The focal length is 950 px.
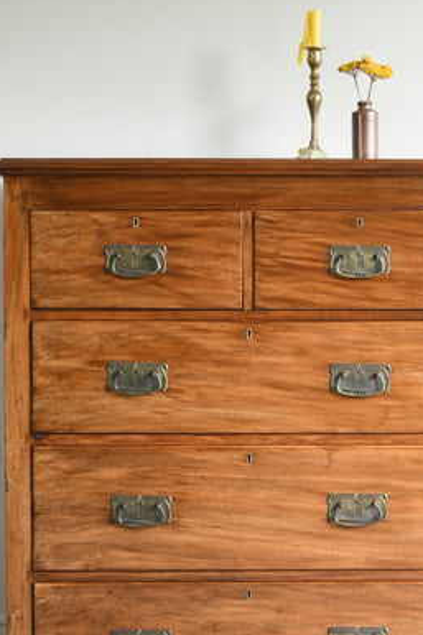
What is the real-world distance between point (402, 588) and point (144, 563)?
0.58 m

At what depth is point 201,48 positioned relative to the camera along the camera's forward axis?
265 cm

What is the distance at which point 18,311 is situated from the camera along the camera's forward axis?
83.5 inches

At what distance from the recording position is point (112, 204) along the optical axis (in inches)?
83.4

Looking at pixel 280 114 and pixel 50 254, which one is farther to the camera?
pixel 280 114

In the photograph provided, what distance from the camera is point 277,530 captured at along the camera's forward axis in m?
2.13

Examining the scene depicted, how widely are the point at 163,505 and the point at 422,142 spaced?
1269 mm

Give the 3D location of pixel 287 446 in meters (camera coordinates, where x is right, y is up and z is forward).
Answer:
(0.17, -0.29, 2.12)

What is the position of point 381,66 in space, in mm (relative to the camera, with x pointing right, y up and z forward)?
(433, 642, 2406)

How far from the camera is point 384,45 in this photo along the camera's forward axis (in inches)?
104

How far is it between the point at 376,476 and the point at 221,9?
1372 millimetres

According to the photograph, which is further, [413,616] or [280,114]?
[280,114]

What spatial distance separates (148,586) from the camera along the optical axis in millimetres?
2133

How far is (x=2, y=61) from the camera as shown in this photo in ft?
8.73

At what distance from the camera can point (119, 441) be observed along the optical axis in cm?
213

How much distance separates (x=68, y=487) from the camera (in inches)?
84.1

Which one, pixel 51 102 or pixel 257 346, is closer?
pixel 257 346

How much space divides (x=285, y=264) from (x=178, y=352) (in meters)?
0.31

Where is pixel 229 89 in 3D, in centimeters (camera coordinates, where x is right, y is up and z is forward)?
(5, 64, 265)

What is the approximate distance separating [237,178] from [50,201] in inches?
16.6

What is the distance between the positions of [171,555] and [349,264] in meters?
0.76
